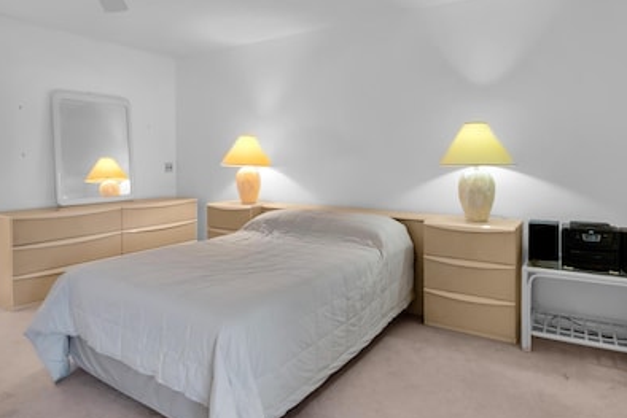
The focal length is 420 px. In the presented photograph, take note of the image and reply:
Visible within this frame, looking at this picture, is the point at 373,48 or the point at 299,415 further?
the point at 373,48

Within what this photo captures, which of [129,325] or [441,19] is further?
[441,19]

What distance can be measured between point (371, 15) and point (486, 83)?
1138mm

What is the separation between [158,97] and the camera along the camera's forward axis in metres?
4.85

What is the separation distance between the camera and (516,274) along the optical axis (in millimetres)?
2730

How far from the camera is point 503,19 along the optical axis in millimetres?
3025

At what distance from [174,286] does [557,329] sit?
2.37 meters

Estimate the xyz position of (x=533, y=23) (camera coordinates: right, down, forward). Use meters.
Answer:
(1.56, -1.33, 2.93)

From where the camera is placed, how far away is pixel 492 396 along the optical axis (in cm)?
219

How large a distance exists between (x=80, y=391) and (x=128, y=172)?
9.35 ft

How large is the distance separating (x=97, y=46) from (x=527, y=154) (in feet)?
13.6

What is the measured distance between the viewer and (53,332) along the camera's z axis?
2.25m

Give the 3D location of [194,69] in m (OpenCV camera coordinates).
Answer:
(-1.38, -1.64, 4.83)

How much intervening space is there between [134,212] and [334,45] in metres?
2.53

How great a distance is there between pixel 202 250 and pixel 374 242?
3.66 feet

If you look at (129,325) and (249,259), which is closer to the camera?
(129,325)

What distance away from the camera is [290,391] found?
6.25ft

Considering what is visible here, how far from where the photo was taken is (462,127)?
9.95 ft

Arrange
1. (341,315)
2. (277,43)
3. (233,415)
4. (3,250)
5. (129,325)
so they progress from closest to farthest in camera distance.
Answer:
1. (233,415)
2. (129,325)
3. (341,315)
4. (3,250)
5. (277,43)

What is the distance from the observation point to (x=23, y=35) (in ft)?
12.1

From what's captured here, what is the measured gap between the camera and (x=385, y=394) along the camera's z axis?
7.24 ft

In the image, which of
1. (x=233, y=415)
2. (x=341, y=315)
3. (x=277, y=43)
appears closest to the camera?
(x=233, y=415)

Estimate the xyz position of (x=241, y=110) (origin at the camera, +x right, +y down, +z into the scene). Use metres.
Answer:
(-0.78, -1.07, 4.49)
